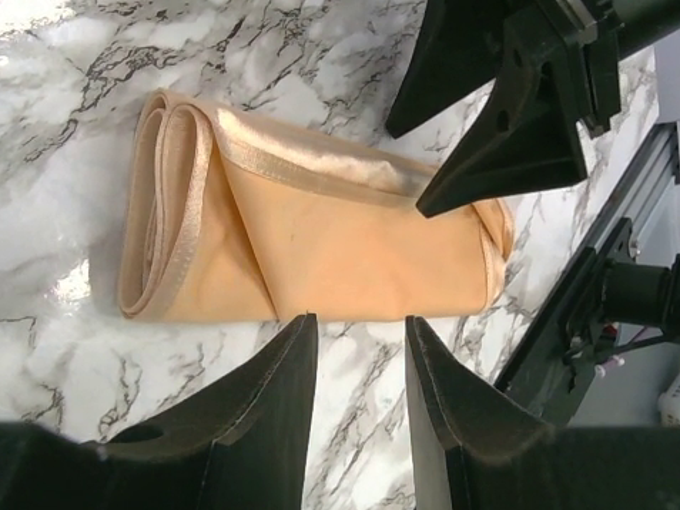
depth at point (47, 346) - 19.4 cm
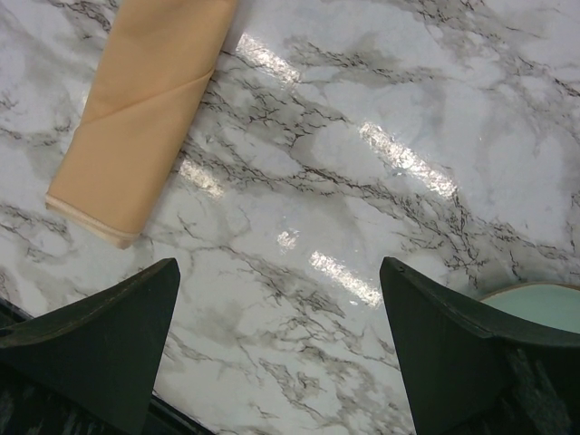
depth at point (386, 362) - 34.8 cm
